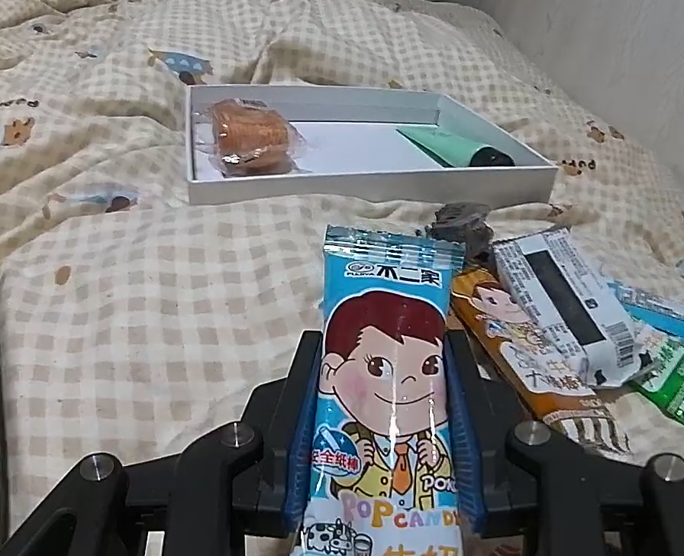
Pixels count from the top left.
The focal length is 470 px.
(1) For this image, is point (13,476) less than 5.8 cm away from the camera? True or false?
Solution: False.
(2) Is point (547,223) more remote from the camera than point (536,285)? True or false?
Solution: True.
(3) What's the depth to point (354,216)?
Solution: 26.1 cm or so.
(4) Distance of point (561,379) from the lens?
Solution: 15.5 cm.
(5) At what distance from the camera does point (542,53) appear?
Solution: Roughly 100.8 cm from the viewpoint.
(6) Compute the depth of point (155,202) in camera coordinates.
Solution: 26.4 cm from the camera.
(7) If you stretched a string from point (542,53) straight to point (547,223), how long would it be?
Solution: Close to 93.8 cm.
